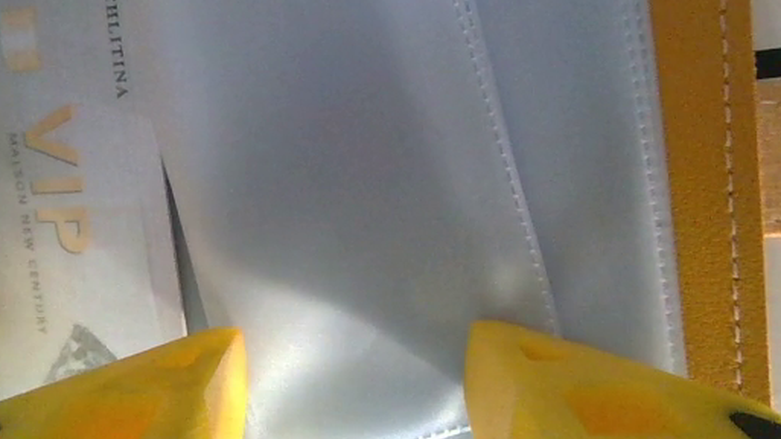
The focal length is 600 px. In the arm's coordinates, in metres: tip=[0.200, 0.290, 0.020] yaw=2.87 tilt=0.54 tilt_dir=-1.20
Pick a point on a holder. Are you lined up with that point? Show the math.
Holder: pixel (708, 70)
Spot straight below the gripper: (358, 356)
Offset right in the image ≈ 0.049 m
Offset up in the image ≈ 0.044 m
Image right, in the arm's axes = (cos(yaw), sin(yaw)) = (cos(2.87), sin(2.87)) = (-0.963, 0.268)
Image up, in the arm's axes = (-sin(yaw), cos(yaw)) = (-0.268, -0.963)
Move = offset right × image right + offset up × image up = 0.049 × (-0.963, 0.268) + 0.044 × (-0.268, -0.963) = (-0.059, -0.029) m
Target = tip + move = (0.200, 0.290) + (-0.059, -0.029) = (0.141, 0.261) m
Distance to move = √((-0.059)² + (-0.029)²) = 0.066 m
Lined up (within 0.02 m)? 0.066 ≥ 0.02, so no
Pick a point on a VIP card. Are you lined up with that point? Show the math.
VIP card: pixel (44, 179)
Spot straight below the gripper: (358, 356)
Offset right in the image ≈ -0.063 m
Offset up in the image ≈ 0.027 m
Image right, in the arm's axes = (cos(yaw), sin(yaw)) = (cos(2.87), sin(2.87)) = (-0.963, 0.268)
Image up, in the arm's axes = (-sin(yaw), cos(yaw)) = (-0.268, -0.963)
Move = offset right × image right + offset up × image up = -0.063 × (-0.963, 0.268) + 0.027 × (-0.268, -0.963) = (0.053, -0.043) m
Target = tip + move = (0.200, 0.290) + (0.053, -0.043) = (0.253, 0.247) m
Distance to move = √(0.053² + (-0.043)²) = 0.068 m
Lined up (within 0.02 m)? 0.068 ≥ 0.02, so no
